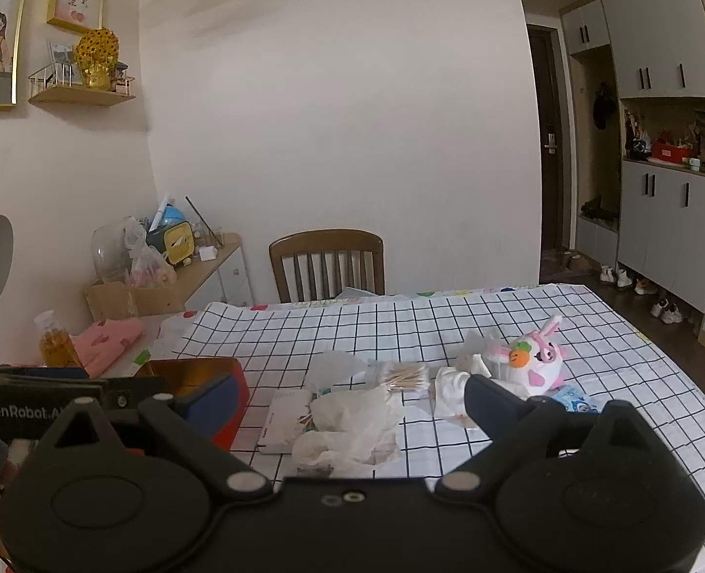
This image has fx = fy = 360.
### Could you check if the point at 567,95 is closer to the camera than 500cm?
yes

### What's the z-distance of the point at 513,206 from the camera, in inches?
~55.2in

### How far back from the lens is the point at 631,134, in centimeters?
~190.6cm

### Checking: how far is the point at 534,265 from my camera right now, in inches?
~58.8in

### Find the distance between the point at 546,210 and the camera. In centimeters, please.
~284.7cm

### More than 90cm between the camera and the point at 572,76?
yes

